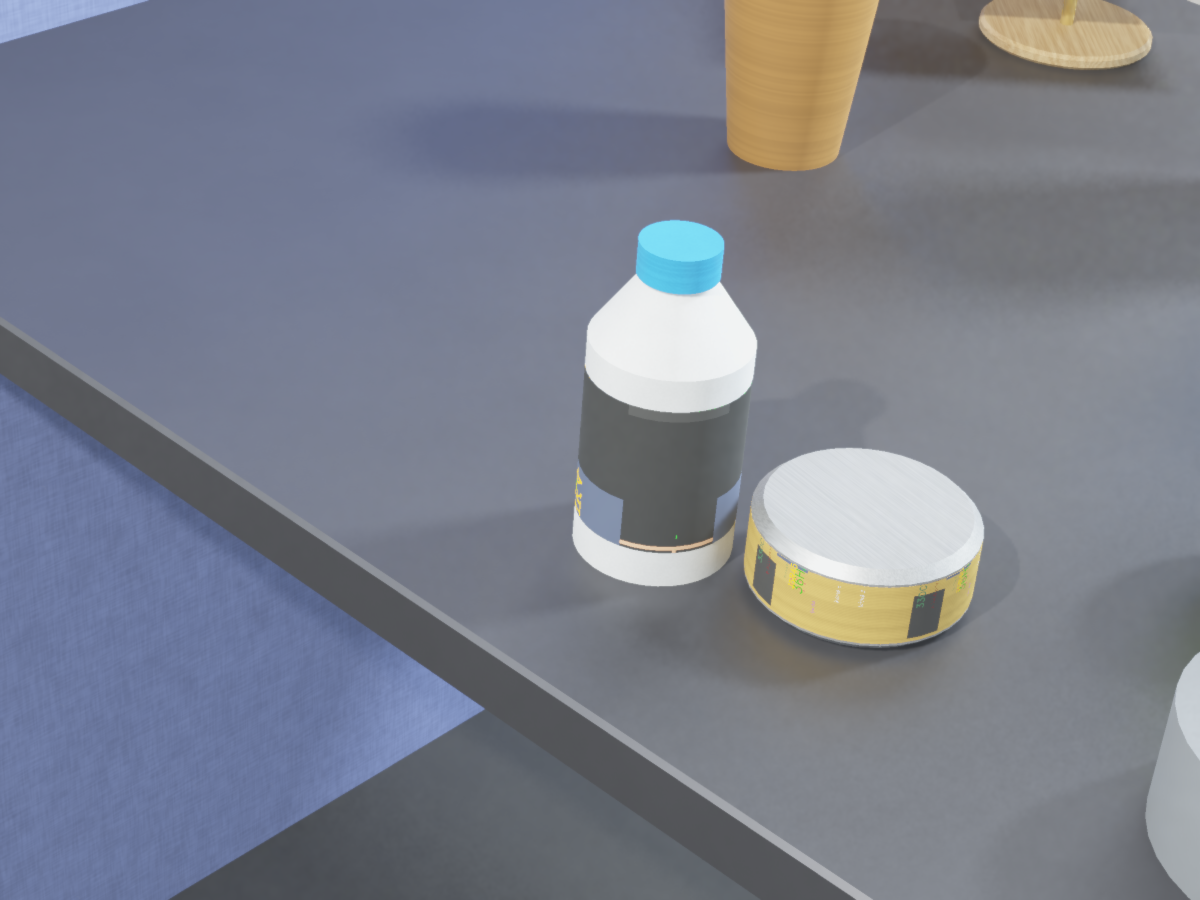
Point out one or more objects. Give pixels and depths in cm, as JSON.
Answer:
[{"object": "can", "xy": [863, 547], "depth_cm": 80.6}]

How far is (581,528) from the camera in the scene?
0.84 meters

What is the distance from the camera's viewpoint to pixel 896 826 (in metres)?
0.74

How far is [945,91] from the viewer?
4.028 ft

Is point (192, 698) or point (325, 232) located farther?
point (192, 698)

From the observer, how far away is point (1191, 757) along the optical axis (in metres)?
0.71

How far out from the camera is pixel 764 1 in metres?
1.08

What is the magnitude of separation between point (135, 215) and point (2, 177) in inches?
2.91

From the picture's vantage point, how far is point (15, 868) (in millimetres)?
1485

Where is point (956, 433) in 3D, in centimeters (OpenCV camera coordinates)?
(14.7, -0.7, 94.0)

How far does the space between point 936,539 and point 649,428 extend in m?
0.11

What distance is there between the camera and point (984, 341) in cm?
100.5

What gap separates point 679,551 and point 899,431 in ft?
0.49

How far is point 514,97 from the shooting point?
1.19 m

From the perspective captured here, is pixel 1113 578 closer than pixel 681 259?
No

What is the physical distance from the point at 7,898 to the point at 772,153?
742mm

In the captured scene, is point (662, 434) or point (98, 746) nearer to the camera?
point (662, 434)

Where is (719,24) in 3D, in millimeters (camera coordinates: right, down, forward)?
(67, -240, 1285)
